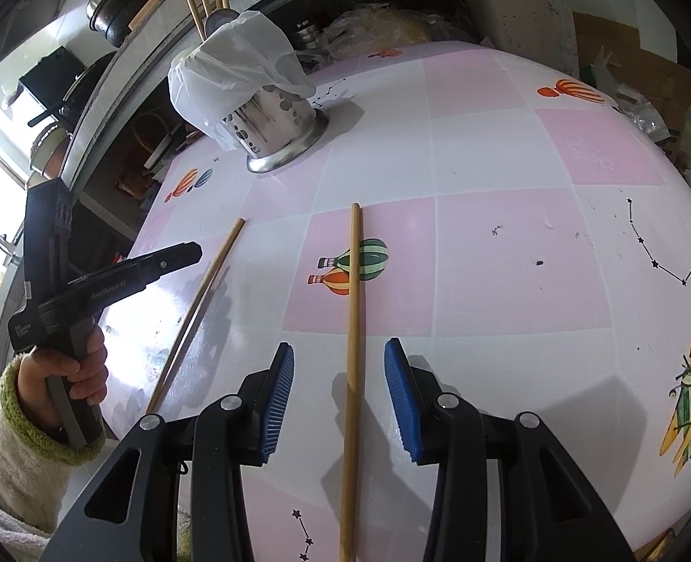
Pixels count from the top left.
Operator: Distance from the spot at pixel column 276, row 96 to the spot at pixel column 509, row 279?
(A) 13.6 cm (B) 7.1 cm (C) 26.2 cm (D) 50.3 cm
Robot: (C)
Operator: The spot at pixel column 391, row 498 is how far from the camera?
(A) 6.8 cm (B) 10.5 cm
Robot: (B)
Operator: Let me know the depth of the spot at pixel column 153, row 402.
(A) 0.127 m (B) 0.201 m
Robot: (B)
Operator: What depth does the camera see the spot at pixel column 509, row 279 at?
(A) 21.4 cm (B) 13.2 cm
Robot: (B)
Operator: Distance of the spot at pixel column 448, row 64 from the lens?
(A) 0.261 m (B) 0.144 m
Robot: (A)
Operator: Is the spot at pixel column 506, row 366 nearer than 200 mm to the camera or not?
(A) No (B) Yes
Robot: (B)
